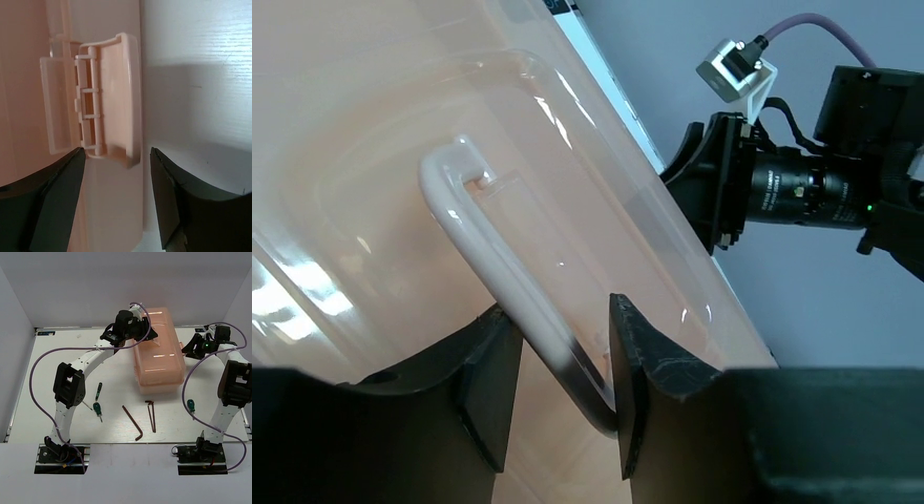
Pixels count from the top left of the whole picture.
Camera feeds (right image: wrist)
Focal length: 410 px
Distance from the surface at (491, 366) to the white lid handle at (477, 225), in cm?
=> 3.6 centimetres.
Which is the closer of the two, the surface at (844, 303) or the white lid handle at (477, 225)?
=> The white lid handle at (477, 225).
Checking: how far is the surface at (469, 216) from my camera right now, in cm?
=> 10.8 centimetres.
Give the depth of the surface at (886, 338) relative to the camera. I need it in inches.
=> 22.3 inches.
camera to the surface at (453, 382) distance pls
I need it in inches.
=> 2.9 inches.
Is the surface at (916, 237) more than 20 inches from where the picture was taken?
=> No.
